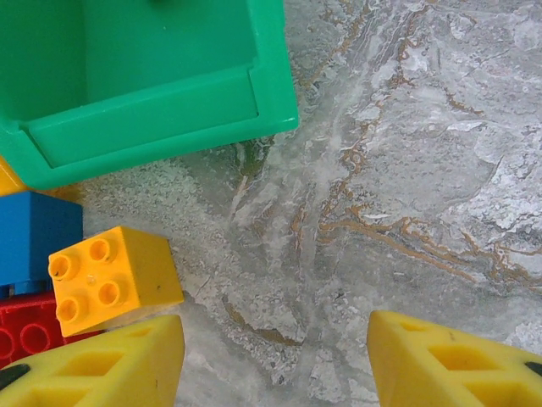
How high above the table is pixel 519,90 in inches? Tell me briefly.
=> Its height is 0.0 in.
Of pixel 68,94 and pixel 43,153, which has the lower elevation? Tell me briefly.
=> It's pixel 68,94.
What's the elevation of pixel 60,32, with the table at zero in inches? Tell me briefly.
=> It's 1.0 in up.
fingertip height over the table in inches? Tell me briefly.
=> The tips are 2.0 in up.
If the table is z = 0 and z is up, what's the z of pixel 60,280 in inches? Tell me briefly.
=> Its height is 1.5 in.
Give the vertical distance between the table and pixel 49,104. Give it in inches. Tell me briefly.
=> Its height is 1.3 in.
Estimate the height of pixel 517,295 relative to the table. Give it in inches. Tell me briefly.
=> Its height is 0.0 in.
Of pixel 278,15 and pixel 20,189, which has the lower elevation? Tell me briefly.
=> Pixel 20,189 is lower.
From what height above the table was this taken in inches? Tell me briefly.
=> The camera is at 5.9 in.
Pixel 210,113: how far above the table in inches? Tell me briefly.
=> It's 1.5 in up.
